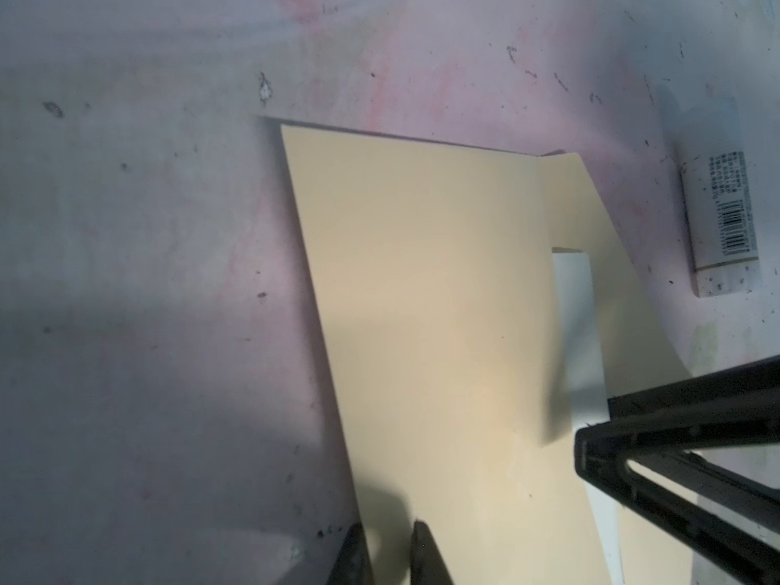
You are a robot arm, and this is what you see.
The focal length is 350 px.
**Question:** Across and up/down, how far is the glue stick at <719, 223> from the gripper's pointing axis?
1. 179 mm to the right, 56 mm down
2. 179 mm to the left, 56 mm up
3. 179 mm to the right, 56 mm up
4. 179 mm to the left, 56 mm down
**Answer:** 3. 179 mm to the right, 56 mm up

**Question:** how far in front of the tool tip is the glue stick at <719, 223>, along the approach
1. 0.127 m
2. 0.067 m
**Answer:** 1. 0.127 m

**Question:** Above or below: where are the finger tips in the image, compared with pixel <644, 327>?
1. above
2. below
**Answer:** 2. below

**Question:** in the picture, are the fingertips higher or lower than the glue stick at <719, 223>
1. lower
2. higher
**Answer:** 1. lower

